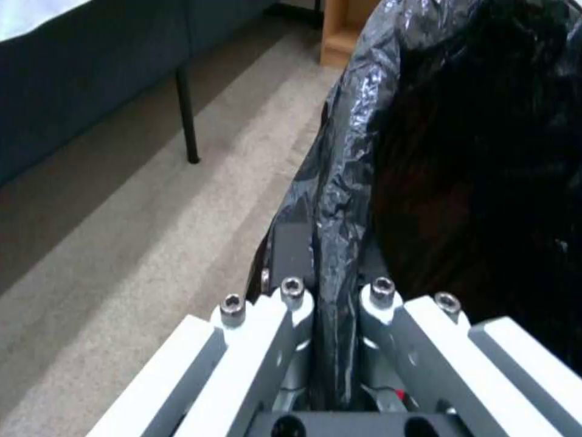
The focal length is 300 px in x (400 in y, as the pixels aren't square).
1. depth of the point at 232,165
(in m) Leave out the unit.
0.722
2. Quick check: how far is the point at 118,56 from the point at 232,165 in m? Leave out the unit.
0.318
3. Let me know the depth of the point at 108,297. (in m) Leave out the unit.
0.492
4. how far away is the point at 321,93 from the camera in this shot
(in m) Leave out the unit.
0.981
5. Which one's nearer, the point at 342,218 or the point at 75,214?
point at 342,218
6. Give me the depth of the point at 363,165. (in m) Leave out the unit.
0.111
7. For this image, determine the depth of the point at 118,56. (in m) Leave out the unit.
0.437
